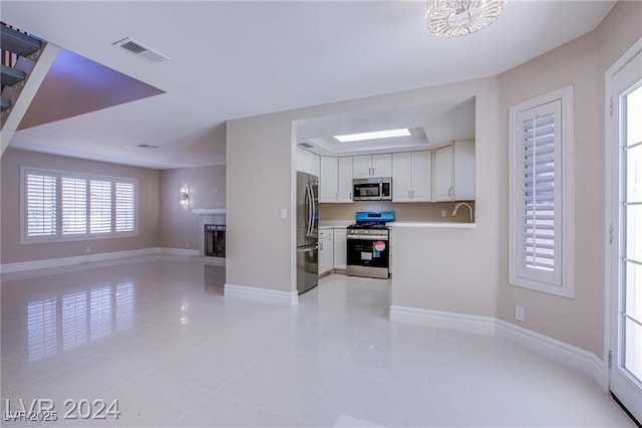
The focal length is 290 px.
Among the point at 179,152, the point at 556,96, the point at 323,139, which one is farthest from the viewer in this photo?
the point at 179,152

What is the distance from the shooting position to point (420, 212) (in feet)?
19.0

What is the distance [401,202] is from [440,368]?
157 inches

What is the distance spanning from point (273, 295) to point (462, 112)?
10.7ft

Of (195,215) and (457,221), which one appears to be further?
(195,215)

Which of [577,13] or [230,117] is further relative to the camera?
[230,117]

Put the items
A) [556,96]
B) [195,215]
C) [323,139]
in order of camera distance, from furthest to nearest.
[195,215] > [323,139] > [556,96]

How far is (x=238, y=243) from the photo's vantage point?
4.14m

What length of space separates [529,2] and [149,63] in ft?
9.66

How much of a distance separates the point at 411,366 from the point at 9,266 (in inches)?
309

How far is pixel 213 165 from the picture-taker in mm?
8047

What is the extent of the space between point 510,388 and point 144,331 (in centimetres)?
320

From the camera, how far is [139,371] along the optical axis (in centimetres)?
216

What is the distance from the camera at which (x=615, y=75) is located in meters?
1.87

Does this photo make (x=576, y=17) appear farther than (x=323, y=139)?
No

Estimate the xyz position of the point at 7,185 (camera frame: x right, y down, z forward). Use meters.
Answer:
(-6.31, -0.58, 5.81)

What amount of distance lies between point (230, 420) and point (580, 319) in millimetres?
2580

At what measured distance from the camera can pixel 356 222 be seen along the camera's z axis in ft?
20.4

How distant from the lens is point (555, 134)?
233 cm

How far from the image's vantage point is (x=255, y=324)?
10.2 ft

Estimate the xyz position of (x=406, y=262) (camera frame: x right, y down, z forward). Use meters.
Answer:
(0.95, 0.54, 3.20)

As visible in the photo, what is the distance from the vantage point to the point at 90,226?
7.21 meters

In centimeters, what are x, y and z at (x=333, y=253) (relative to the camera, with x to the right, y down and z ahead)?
(25, 79, 576)
